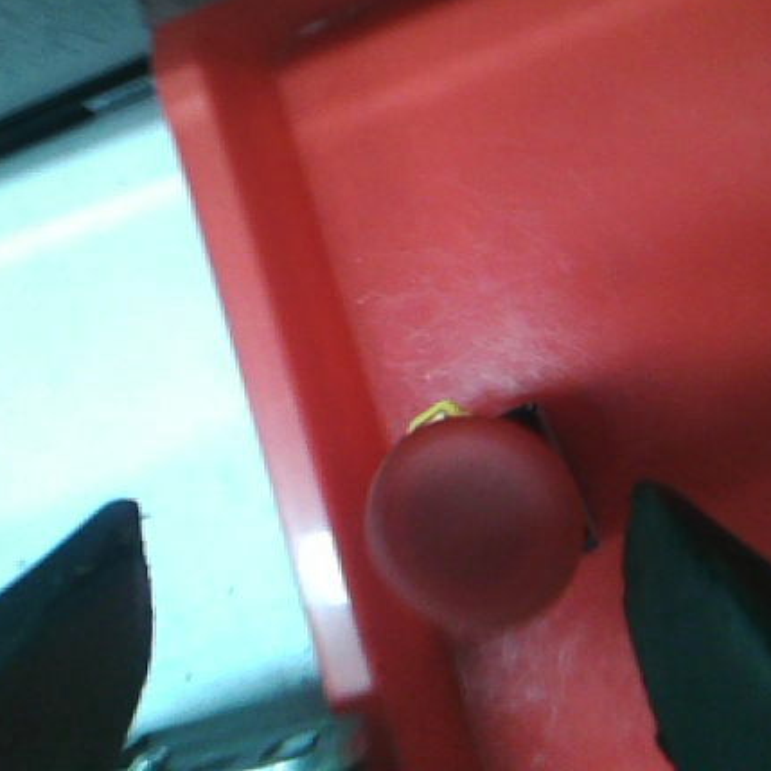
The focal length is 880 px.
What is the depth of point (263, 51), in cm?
23.6
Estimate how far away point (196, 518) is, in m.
0.247
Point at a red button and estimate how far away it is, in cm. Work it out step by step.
Pixel: (471, 522)
Opposite edges: (420, 424), (532, 619)
Size in the image = sqrt((532 - 420)^2 + (619 - 424)^2) = 225 px
Actual size ≈ 3.7 cm
Distance = focal length * actual size / size in the image = 880 * 3.7 / 225 = 14.5 cm
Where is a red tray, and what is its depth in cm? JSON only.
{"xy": [674, 178], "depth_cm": 22.3}
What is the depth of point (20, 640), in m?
0.080
